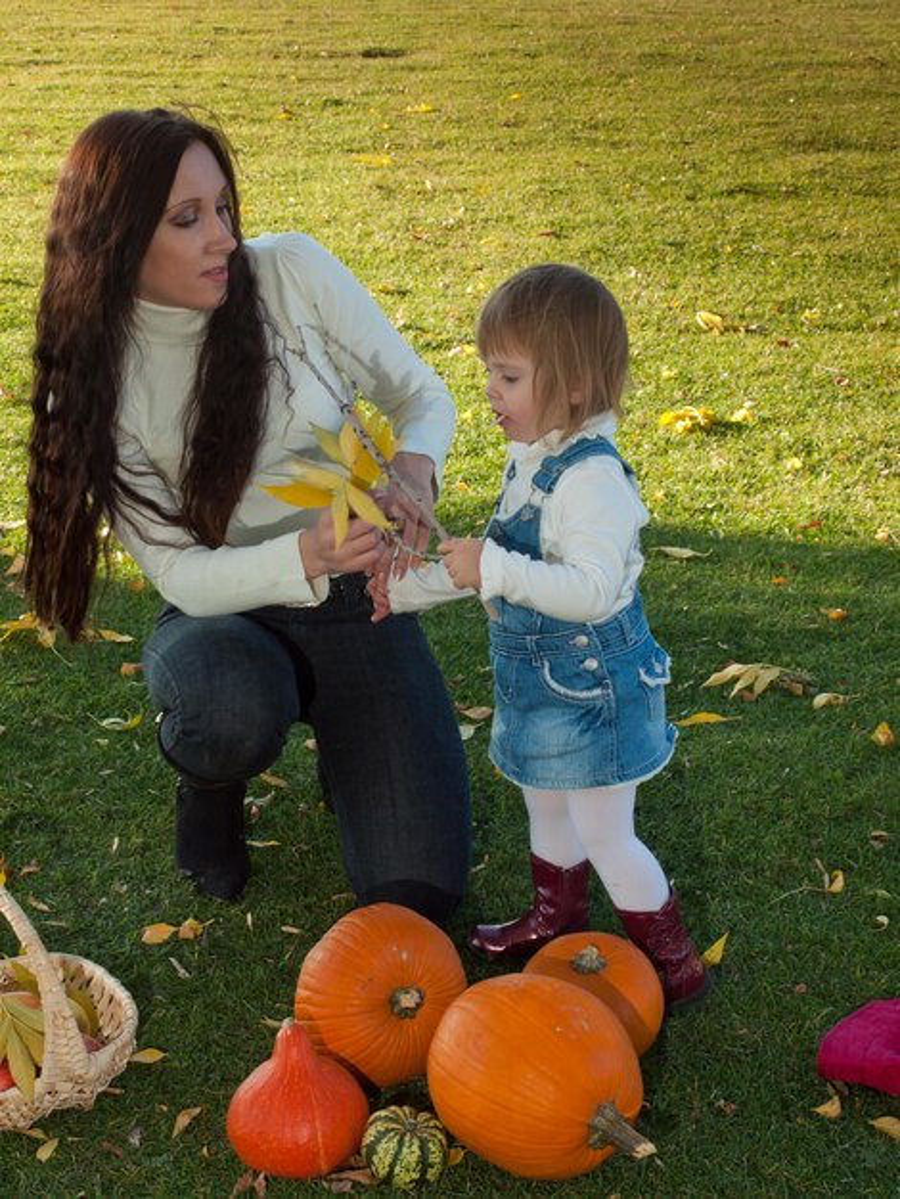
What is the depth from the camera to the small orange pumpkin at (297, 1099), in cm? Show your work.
Edges: (336, 1059), (256, 1171)
Real span parallel to the image plane ≈ 23.7 cm
Apparent span = √((336 - 256)² + (1171 - 1059)²) = 138 px
Focal length ≈ 1620 px
Depth = focal length × real span / apparent span = 1620 × 23.7 / 138 = 278.2 cm
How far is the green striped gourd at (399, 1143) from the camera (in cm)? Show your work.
Edges: (360, 1148), (449, 1148)
Real span parallel to the image plane ≈ 15.1 cm
Apparent span = 449 - 360 = 89 px
Depth = focal length × real span / apparent span = 1620 × 15.1 / 89 = 274.9 cm
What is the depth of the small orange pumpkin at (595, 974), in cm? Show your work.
Edges: (542, 947), (659, 1032)
Real span parallel to the image plane ≈ 27.1 cm
Apparent span = √((659 - 542)² + (1032 - 947)²) = 145 px
Depth = focal length × real span / apparent span = 1620 × 27.1 / 145 = 302.8 cm
